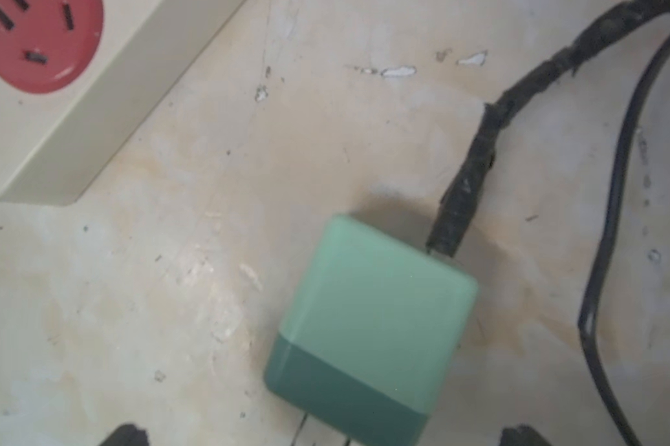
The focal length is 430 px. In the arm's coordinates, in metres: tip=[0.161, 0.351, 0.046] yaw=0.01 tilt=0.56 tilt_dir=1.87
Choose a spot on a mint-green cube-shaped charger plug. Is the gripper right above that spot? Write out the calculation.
Mint-green cube-shaped charger plug: at (372, 326)
Where the gripper would land: (334, 418)
Gap right in the image ~ 0.008 m
Gap up in the image ~ 0.020 m
Image right, in the arm's axes = (cos(yaw), sin(yaw)) = (cos(0.01), sin(0.01)) = (1.000, 0.010)
Image up, in the arm's axes = (-sin(yaw), cos(yaw)) = (-0.010, 1.000)
Move = gap right * image right + gap up * image up = 0.008 * (1.000, 0.010) + 0.020 * (-0.010, 1.000) = (0.008, 0.020) m
Target = tip + move = (0.161, 0.351) + (0.008, 0.020) = (0.169, 0.371) m
Length of the move = sqrt(0.008**2 + 0.020**2) = 0.022 m
Lined up (within 0.02 m)? 0.022 >= 0.02, so no
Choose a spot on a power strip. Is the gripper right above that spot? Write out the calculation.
Power strip: at (49, 70)
Where the gripper would land: (334, 418)
Gap right in the image ~ -0.078 m
Gap up in the image ~ 0.080 m
Image right, in the arm's axes = (cos(yaw), sin(yaw)) = (cos(0.01), sin(0.01)) = (1.000, 0.010)
Image up, in the arm's axes = (-sin(yaw), cos(yaw)) = (-0.010, 1.000)
Move = gap right * image right + gap up * image up = -0.078 * (1.000, 0.010) + 0.080 * (-0.010, 1.000) = (-0.079, 0.079) m
Target = tip + move = (0.161, 0.351) + (-0.079, 0.079) = (0.082, 0.430) m
Length of the move = sqrt((-0.079)**2 + 0.079**2) = 0.112 m
Lined up (within 0.02 m)? 0.112 >= 0.02, so no
